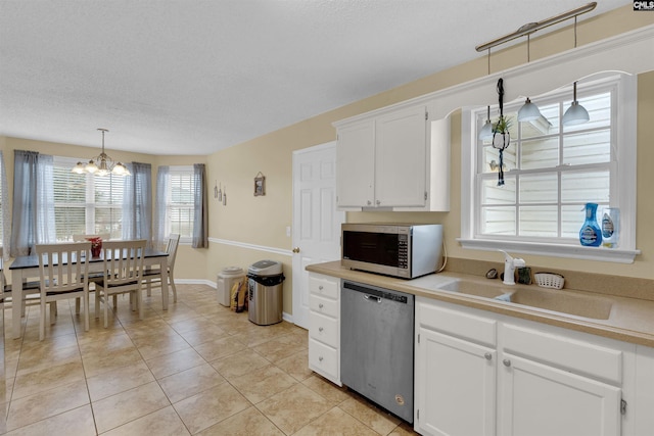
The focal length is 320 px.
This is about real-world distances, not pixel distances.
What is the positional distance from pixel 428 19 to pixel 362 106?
125 cm

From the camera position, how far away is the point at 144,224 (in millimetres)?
5602

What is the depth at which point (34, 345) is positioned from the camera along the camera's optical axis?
3164 millimetres

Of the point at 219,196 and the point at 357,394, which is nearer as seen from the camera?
the point at 357,394

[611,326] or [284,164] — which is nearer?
[611,326]

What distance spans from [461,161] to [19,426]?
3441 millimetres

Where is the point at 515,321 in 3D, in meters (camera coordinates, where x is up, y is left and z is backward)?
(-0.50, -0.92, -1.54)

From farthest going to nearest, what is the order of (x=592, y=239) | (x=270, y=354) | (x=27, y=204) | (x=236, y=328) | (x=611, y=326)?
(x=27, y=204)
(x=236, y=328)
(x=270, y=354)
(x=592, y=239)
(x=611, y=326)

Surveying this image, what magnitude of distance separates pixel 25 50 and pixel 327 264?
103 inches

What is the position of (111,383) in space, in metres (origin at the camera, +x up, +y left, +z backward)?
(-1.30, 1.70, -2.51)

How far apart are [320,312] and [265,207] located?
216 cm

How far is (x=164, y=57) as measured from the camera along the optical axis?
2.27 m

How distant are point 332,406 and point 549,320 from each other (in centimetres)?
154

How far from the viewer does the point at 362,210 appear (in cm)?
282

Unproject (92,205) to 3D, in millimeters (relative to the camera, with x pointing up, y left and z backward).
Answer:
(201, 3852, -5223)

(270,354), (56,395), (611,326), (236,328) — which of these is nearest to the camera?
(611,326)

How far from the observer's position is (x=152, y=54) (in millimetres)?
2229

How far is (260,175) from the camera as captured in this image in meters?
4.44

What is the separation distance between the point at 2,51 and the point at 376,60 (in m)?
2.57

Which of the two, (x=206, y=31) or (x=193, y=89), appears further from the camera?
(x=193, y=89)

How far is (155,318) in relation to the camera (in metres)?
4.00

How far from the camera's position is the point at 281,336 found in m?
3.46

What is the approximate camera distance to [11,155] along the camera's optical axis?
14.5 ft
